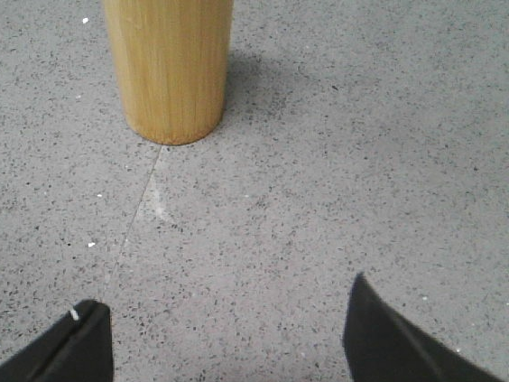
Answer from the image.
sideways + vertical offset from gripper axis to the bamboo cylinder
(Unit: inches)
1.3 inches left, 2.7 inches up.

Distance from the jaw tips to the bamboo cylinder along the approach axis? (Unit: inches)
7.1 inches.

